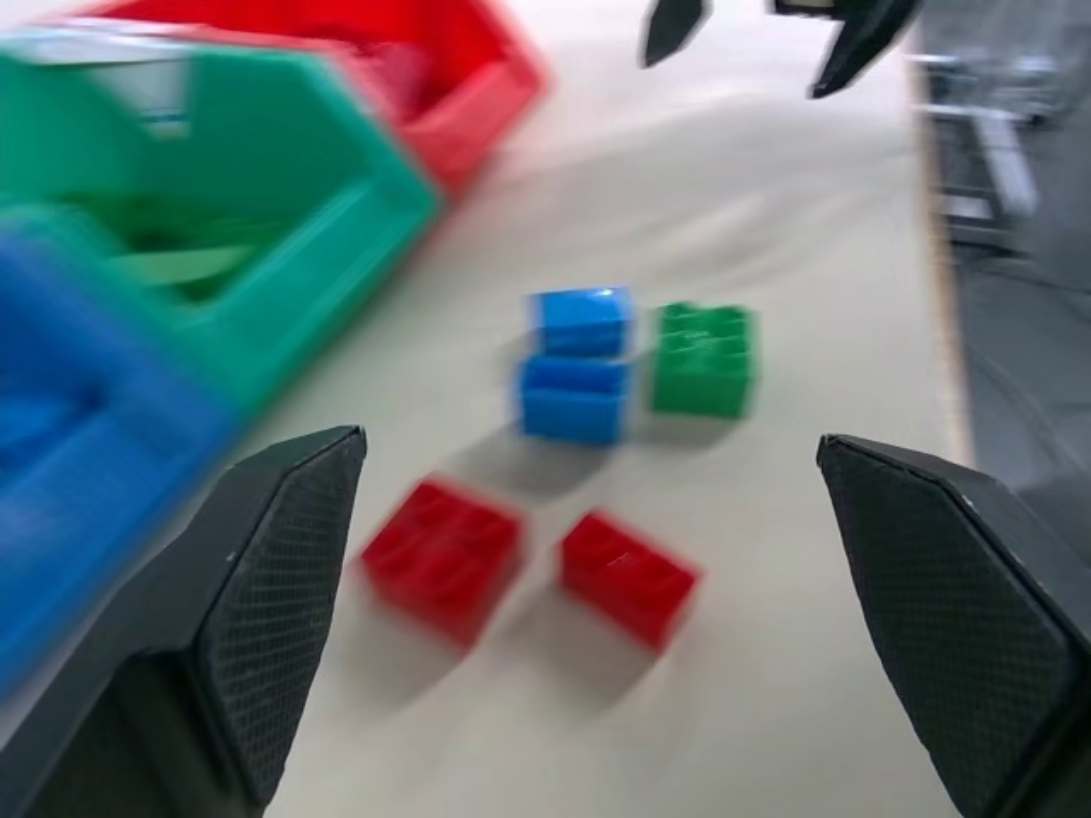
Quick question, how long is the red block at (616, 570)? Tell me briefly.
34 millimetres.

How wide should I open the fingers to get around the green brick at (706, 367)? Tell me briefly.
Close to 31 millimetres.

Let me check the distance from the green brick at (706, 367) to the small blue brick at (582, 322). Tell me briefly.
Close to 47 millimetres.

